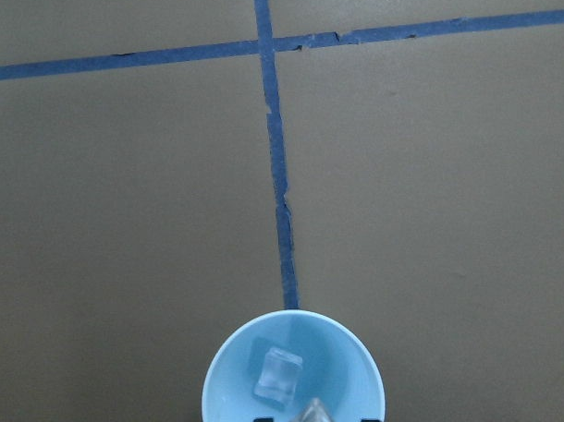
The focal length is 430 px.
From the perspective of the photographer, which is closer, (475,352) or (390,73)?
(475,352)

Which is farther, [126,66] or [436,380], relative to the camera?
[126,66]

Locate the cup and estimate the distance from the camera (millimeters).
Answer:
(294, 376), 253 millimeters

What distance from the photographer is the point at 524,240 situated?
271 millimetres

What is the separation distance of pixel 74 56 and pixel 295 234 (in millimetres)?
191

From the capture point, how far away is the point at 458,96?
283 millimetres

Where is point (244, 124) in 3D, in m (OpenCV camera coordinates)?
(-0.025, -0.057, 0.282)

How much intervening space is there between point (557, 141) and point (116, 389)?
32.1 cm

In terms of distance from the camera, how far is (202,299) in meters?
0.268

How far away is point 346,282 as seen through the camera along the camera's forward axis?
0.882 ft

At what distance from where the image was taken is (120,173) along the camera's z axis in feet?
0.913

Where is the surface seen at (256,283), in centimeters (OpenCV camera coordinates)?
(-1.6, 4.6, 26.9)

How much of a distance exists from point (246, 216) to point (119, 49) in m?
0.143

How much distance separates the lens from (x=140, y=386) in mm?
262

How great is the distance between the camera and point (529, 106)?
282 millimetres

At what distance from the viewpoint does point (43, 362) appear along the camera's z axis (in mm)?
264

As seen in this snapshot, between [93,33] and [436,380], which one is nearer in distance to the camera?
[436,380]

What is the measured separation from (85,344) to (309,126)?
0.198m
